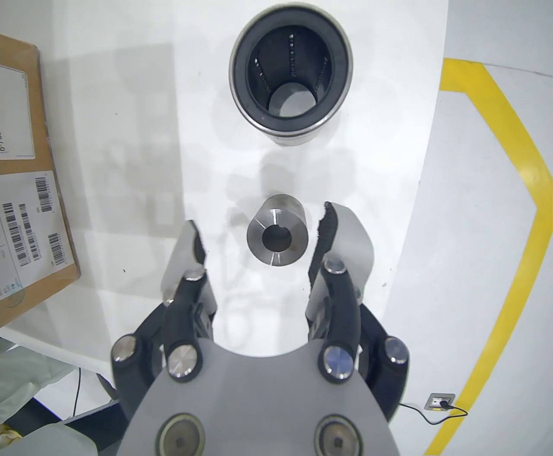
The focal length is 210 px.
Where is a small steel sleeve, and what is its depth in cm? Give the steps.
Pixel: (277, 235)
Edges: (246, 236), (306, 226)
Apparent size = sqrt((306 - 246)^2 + (236 - 226)^2) = 61 px
True size: about 3.7 cm
Depth = focal length * true size / apparent size = 210 * 3.7 / 61 = 12.7 cm
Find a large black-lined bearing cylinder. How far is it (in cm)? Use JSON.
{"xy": [291, 82], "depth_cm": 14.1}
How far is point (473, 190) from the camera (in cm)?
64.1
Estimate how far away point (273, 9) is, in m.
0.077
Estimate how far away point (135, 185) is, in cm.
18.5
